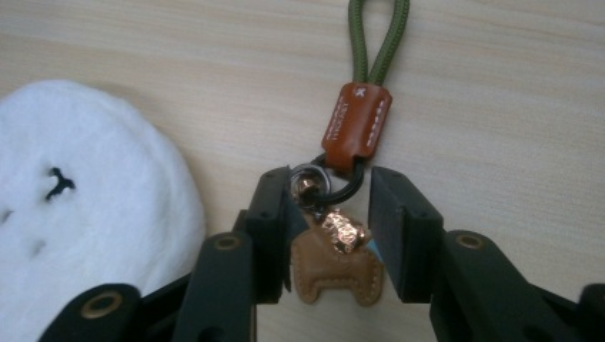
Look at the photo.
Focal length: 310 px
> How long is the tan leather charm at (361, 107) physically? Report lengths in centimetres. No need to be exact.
4 cm
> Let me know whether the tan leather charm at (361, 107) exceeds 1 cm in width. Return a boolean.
True
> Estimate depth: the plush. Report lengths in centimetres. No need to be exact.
15 cm
